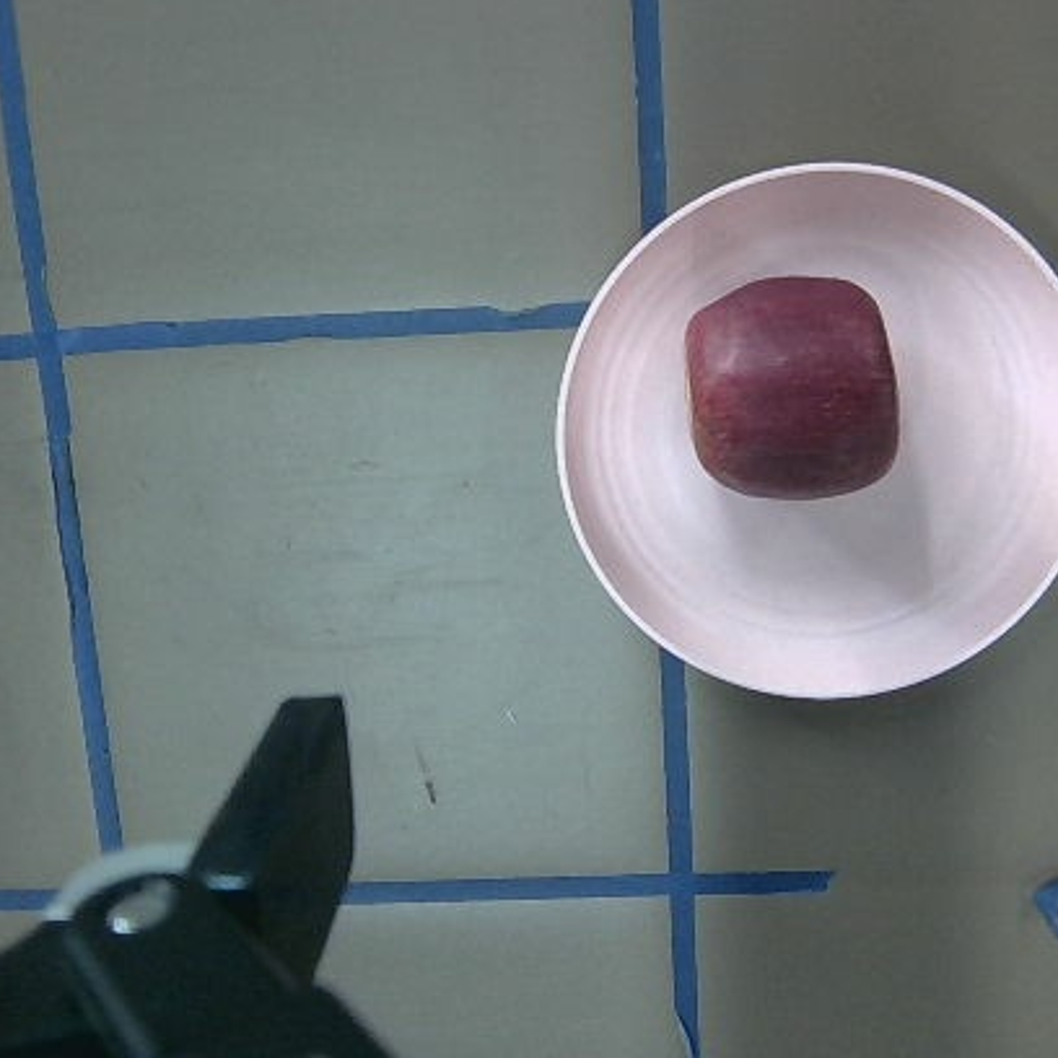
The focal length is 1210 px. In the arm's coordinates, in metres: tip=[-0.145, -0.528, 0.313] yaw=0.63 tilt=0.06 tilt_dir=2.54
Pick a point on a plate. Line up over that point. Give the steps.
Plate: pixel (875, 589)
Where the gripper would land: (690, 437)
Error right in the picture ≈ 0.071 m
Error up in the picture ≈ -0.069 m
Picture right, in the arm's axes = (cos(yaw), sin(yaw)) = (cos(0.63), sin(0.63)) = (0.808, 0.589)
Picture up, in the arm's axes = (-sin(yaw), cos(yaw)) = (-0.589, 0.808)
Move = error right * picture right + error up * picture up = 0.071 * (0.808, 0.589) + (-0.069) * (-0.589, 0.808) = (0.098, -0.014) m
Goal = tip + move = (-0.145, -0.528) + (0.098, -0.014) = (-0.047, -0.542) m
Length of the move = sqrt(0.098^2 + (-0.014)^2) = 0.099 m
Lined up already (within 0.02 m)? 0.099 >= 0.02, so no
